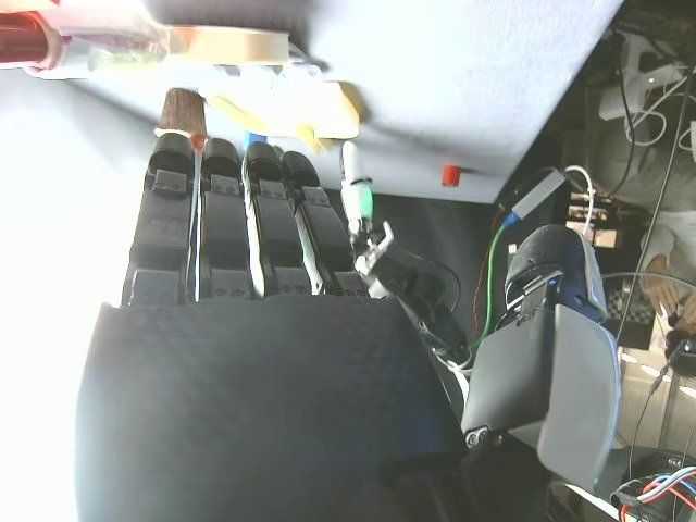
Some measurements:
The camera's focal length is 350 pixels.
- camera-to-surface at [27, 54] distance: 16.0 cm
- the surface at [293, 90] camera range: 41.5 cm
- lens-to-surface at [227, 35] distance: 26.1 cm
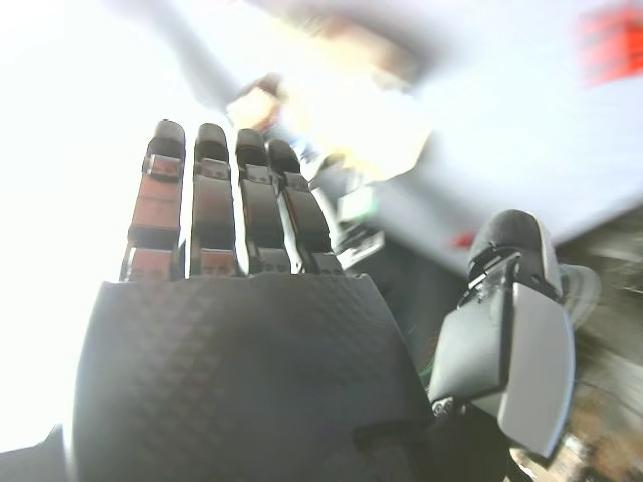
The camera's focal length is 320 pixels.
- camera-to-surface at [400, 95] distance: 36.7 cm
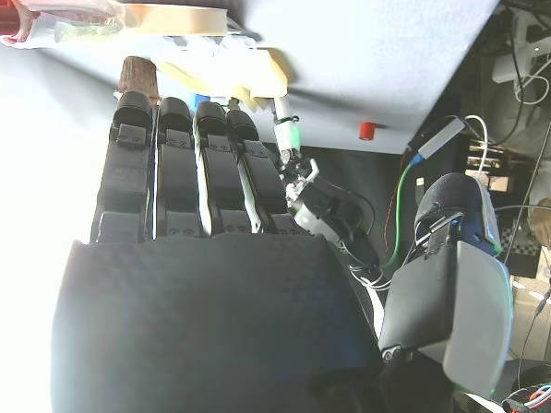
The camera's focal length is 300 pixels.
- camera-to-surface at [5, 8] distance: 16.6 cm
